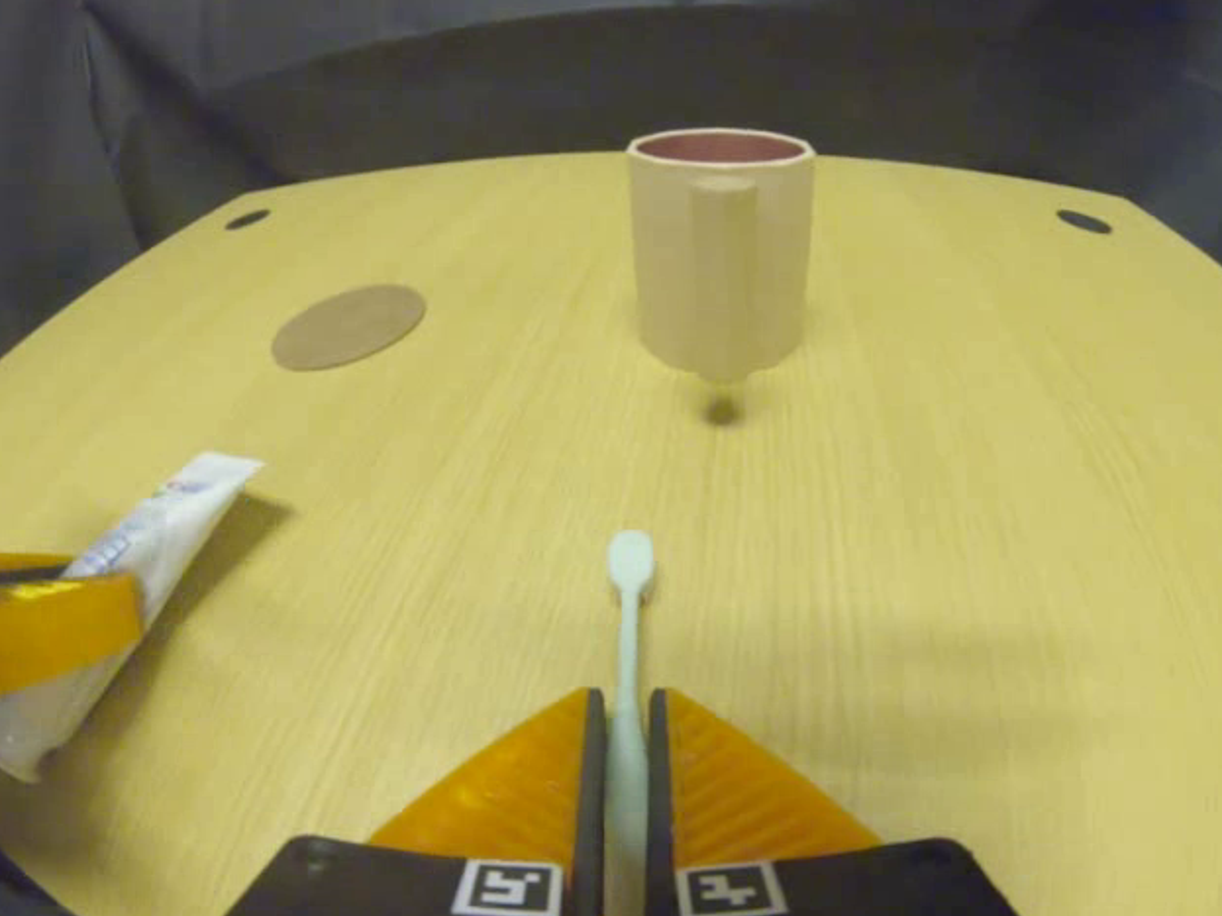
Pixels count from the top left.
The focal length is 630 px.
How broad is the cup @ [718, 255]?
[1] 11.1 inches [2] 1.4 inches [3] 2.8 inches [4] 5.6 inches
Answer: [3]
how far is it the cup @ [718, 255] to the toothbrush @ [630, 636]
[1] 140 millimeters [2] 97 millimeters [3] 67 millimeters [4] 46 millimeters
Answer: [1]
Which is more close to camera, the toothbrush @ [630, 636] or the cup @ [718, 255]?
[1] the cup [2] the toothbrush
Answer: [2]
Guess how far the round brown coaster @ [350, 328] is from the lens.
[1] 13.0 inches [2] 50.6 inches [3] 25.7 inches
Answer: [1]
